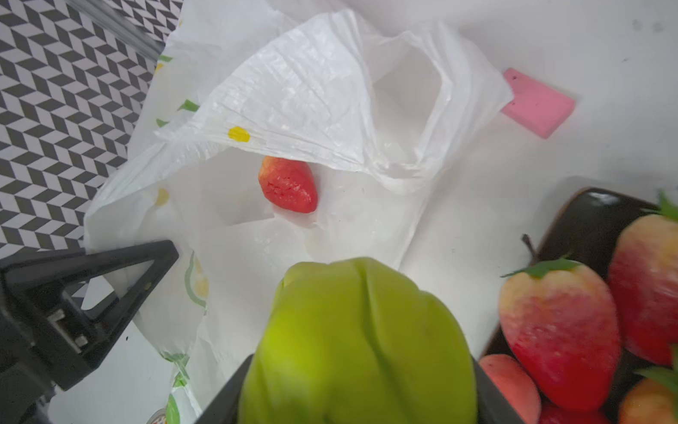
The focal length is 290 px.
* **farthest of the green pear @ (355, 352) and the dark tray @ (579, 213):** The dark tray.
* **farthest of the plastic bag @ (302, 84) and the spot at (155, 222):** The spot at (155, 222).
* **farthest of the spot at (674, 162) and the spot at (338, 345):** The spot at (674, 162).
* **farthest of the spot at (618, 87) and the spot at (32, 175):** The spot at (32, 175).
